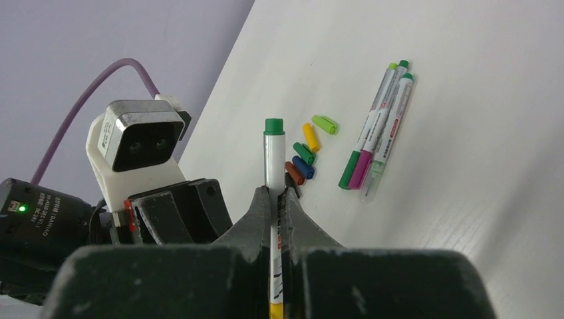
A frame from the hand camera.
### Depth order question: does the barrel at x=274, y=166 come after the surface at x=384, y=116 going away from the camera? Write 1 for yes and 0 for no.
0

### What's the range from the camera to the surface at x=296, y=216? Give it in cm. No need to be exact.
~10 centimetres

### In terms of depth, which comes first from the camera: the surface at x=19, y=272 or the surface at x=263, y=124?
The surface at x=19, y=272

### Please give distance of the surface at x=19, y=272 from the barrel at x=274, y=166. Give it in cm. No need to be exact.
~22 centimetres

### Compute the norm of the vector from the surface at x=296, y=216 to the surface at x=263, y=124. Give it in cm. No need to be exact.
~38 centimetres

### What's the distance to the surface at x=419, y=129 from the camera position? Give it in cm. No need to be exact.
~26 centimetres

